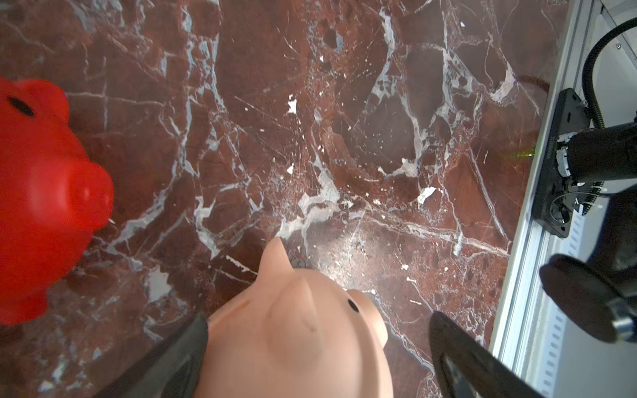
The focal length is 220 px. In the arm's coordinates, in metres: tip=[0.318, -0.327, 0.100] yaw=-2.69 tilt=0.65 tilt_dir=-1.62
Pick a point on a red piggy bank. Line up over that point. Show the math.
Red piggy bank: at (56, 189)
Spot straight below the gripper: (279, 276)
Offset right in the picture ≈ -0.096 m
Offset up in the picture ≈ 0.053 m
Picture right, in the arm's axes = (cos(yaw), sin(yaw)) = (cos(-2.69), sin(-2.69)) = (-0.900, -0.436)
Picture up, in the arm's axes = (-sin(yaw), cos(yaw)) = (0.436, -0.900)
Move = offset right × picture right + offset up × picture up = -0.096 × (-0.900, -0.436) + 0.053 × (0.436, -0.900) = (0.110, -0.006) m
Target = tip + move = (0.318, -0.327) + (0.110, -0.006) = (0.428, -0.333) m
Length of the move = √(0.110² + (-0.006)²) = 0.110 m
Already lined up (within 0.02 m)? 0.110 ≥ 0.02, so no
